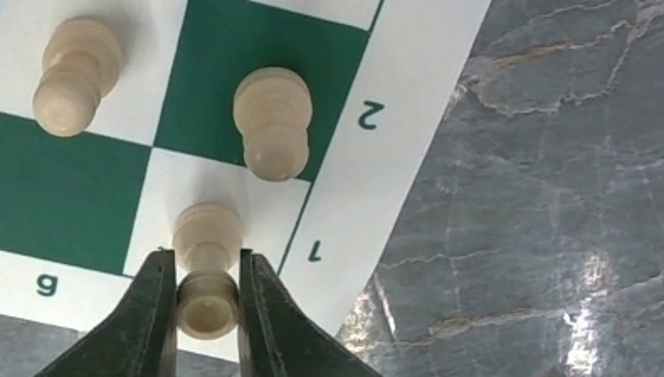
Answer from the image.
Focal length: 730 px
1. How far from the camera would you say the table located at [585, 293] is (inches)?
About 7.6 in
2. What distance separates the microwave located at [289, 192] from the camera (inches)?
This image doesn't seem to have a microwave in it.
